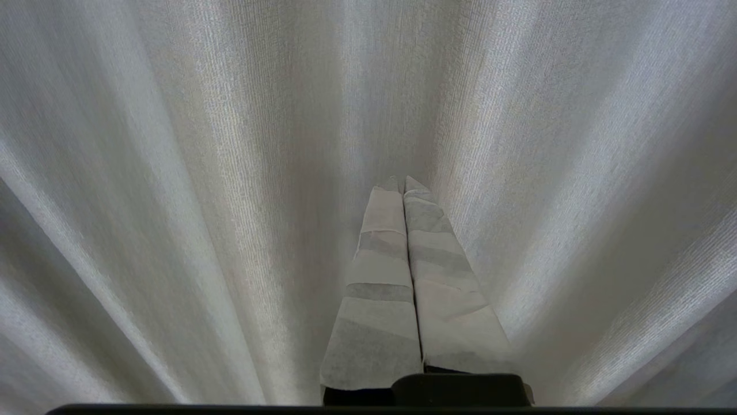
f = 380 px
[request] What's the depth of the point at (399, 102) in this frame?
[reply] It's roughly 0.229 m from the lens.
